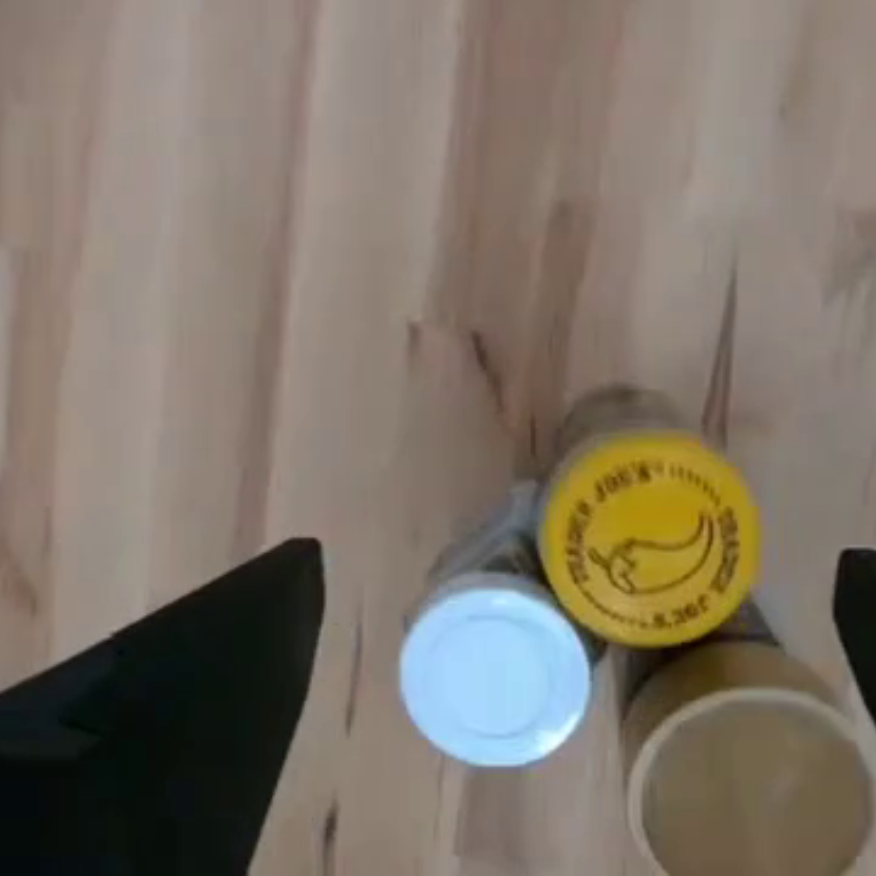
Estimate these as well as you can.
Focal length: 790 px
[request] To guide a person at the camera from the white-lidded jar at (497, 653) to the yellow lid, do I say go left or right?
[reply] Right
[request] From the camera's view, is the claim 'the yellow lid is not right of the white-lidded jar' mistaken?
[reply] Yes
